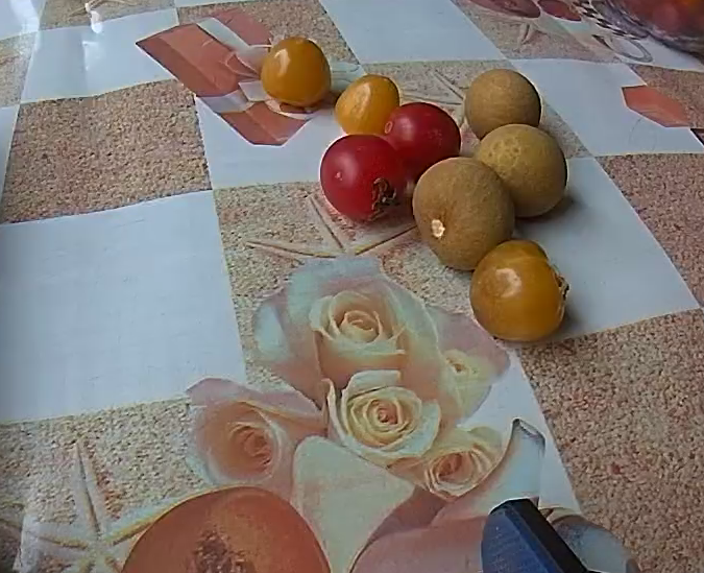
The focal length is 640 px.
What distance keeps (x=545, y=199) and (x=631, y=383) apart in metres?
0.05

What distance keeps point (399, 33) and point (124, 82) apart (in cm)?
11.4

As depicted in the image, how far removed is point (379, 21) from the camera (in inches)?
10.31

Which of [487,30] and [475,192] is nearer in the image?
[475,192]

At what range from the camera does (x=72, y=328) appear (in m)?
0.14

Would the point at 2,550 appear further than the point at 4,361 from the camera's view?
No

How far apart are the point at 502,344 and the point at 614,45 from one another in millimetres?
204

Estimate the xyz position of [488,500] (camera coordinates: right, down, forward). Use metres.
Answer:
(0.029, 0.043, 0.125)

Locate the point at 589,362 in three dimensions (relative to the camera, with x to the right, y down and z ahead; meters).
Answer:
(0.059, 0.018, 0.151)

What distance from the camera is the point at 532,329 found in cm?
14.2

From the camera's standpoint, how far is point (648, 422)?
0.14 m

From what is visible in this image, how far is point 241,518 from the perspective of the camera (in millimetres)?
116

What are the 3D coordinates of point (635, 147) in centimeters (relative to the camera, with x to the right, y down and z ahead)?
(10.6, -5.0, 21.7)

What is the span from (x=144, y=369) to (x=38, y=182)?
0.266 ft

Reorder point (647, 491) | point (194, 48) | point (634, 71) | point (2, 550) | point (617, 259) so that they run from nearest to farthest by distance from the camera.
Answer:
point (2, 550) → point (647, 491) → point (617, 259) → point (194, 48) → point (634, 71)

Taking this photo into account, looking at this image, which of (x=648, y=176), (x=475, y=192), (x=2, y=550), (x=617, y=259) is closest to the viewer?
(x=2, y=550)

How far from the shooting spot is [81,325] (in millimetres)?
142

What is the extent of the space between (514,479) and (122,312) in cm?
9.7

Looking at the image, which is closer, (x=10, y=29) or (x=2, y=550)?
(x=2, y=550)

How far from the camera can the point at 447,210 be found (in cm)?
15.3

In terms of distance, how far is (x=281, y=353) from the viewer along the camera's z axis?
0.14 meters

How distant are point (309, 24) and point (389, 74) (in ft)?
0.17

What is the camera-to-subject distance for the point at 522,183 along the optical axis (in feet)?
0.55
